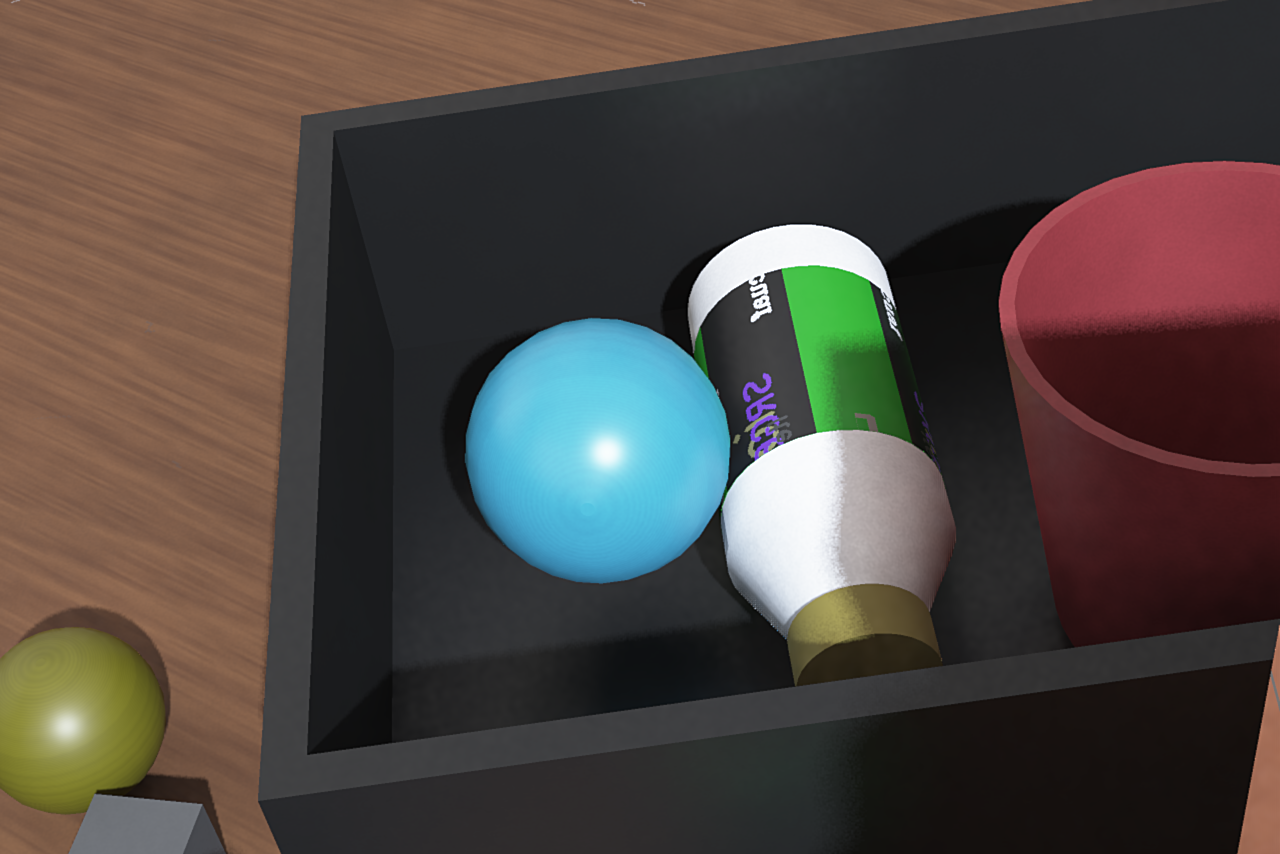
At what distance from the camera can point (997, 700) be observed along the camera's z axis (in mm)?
331

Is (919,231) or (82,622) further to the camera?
(919,231)

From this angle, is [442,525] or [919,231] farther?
[919,231]

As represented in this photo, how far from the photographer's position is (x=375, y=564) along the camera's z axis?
440 mm

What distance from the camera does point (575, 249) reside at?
50.1cm

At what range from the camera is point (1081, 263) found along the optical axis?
0.405m

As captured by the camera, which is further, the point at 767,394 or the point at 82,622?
the point at 82,622

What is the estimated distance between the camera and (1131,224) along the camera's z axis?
40.6 centimetres

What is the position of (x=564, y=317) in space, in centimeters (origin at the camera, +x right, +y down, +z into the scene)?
(-2.0, -2.9, 51.7)

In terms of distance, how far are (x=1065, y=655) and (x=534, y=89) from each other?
8.16 inches

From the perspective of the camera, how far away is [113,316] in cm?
54.8

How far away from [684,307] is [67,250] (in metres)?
0.188

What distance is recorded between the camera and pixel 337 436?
1.359 ft

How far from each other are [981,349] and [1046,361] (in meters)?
0.088

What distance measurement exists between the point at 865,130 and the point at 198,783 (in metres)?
0.222

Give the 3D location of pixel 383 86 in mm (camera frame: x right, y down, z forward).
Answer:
(-80, -107, 613)

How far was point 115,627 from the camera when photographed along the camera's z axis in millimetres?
465

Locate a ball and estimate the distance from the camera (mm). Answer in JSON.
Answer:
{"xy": [597, 450], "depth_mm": 392}
